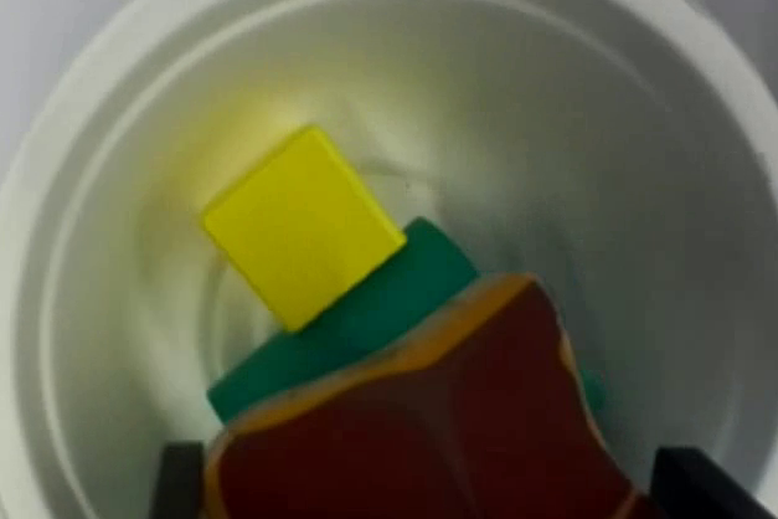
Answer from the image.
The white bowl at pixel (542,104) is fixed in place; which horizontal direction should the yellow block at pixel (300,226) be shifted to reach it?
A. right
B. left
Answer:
A
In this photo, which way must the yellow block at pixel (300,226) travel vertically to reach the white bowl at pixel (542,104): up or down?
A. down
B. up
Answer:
B
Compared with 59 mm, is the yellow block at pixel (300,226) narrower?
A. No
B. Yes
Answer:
B
